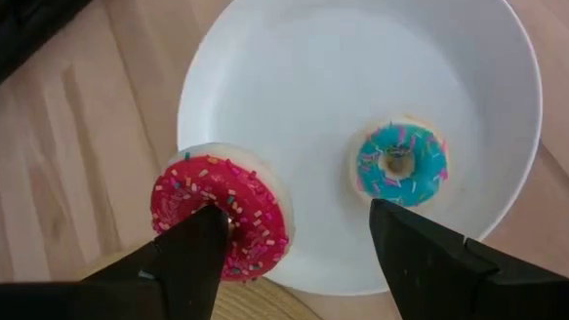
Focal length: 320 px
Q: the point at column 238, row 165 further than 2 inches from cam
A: Yep.
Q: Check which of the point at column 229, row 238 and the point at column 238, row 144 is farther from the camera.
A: point at column 238, row 144
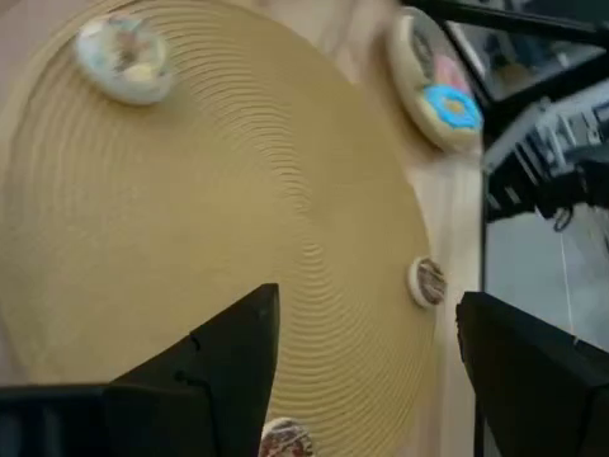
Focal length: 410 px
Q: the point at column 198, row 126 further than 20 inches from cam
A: Nope.
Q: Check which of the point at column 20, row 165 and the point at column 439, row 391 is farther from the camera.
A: point at column 439, row 391
